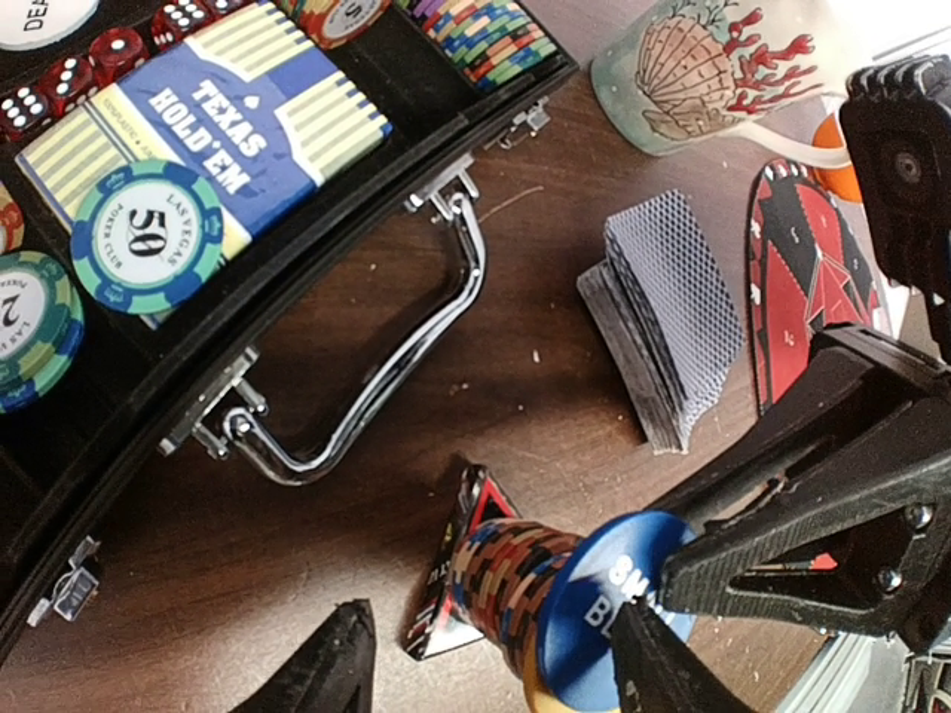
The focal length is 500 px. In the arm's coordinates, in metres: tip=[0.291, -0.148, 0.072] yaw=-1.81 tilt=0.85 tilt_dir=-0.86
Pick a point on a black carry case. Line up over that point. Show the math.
Black carry case: at (140, 392)
Where the gripper would land: (382, 574)
Gap right in the image ≈ -0.071 m
Gap up in the image ≈ 0.045 m
Image right, in the arm's axes = (cos(yaw), sin(yaw)) = (cos(-1.81), sin(-1.81)) = (-0.237, -0.972)
Image up, in the arm's axes = (-sin(yaw), cos(yaw)) = (0.972, -0.237)
Move = gap right × image right + gap up × image up = -0.071 × (-0.237, -0.972) + 0.045 × (0.972, -0.237) = (0.061, 0.058) m
New position = tip + move = (0.291, -0.148) + (0.061, 0.058) = (0.352, -0.090) m
Distance to move = √(0.061² + 0.058²) = 0.084 m
Lined up already (within 0.02 m)? 0.084 ≥ 0.02, so no
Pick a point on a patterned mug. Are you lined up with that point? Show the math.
Patterned mug: at (699, 67)
Where the gripper would land: (382, 574)
Gap right in the image ≈ 0.113 m
Gap up in the image ≈ 0.214 m
Image right, in the arm's axes = (cos(yaw), sin(yaw)) = (cos(-1.81), sin(-1.81)) = (-0.237, -0.972)
Image up, in the arm's axes = (-sin(yaw), cos(yaw)) = (0.972, -0.237)
Move = gap right × image right + gap up × image up = 0.113 × (-0.237, -0.972) + 0.214 × (0.972, -0.237) = (0.181, -0.161) m
New position = tip + move = (0.291, -0.148) + (0.181, -0.161) = (0.472, -0.309) m
Distance to move = √(0.181² + (-0.161)²) = 0.242 m
Lined up (within 0.02 m)? 0.242 ≥ 0.02, so no
